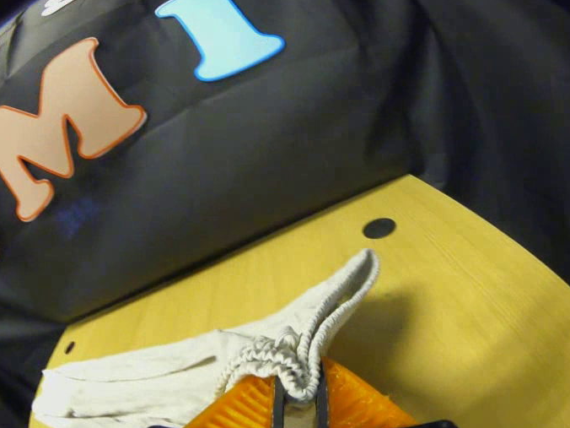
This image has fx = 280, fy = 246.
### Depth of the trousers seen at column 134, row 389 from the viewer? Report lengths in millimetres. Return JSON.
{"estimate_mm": 273}

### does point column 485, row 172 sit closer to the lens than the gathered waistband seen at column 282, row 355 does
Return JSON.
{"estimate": false}

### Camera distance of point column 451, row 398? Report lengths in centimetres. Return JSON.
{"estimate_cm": 15}

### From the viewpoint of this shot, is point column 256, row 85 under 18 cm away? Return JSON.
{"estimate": false}

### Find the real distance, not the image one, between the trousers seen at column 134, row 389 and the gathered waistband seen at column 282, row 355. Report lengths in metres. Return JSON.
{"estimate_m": 0.34}

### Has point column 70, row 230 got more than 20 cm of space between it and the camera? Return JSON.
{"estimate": true}

